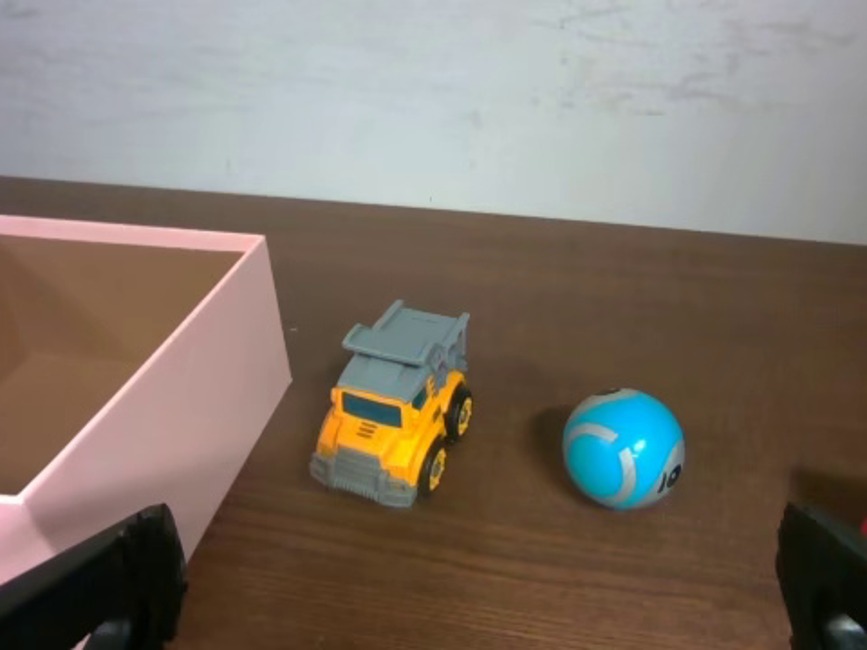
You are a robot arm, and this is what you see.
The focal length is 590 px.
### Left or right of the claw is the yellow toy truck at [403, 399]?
Left

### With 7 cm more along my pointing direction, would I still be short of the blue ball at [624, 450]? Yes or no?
Yes

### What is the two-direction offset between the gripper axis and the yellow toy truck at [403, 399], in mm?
Left: 29 mm; down: 76 mm

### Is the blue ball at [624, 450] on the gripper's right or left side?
Right

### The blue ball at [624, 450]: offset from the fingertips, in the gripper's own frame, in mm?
Right: 73 mm; down: 96 mm; forward: 152 mm

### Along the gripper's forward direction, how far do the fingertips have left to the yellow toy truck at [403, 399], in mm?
163 mm

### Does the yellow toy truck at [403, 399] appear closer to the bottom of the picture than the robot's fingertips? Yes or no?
No

